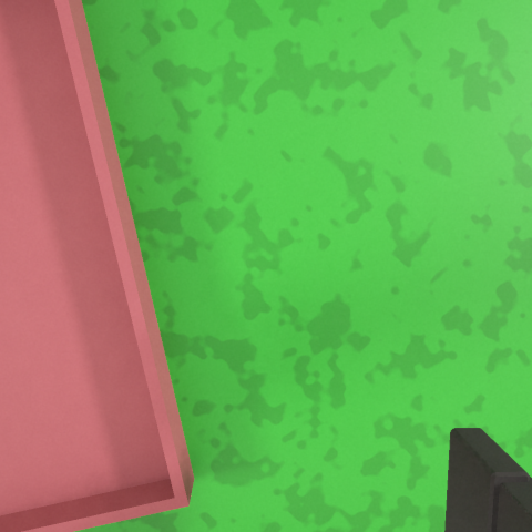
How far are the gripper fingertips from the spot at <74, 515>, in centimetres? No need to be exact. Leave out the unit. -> 5
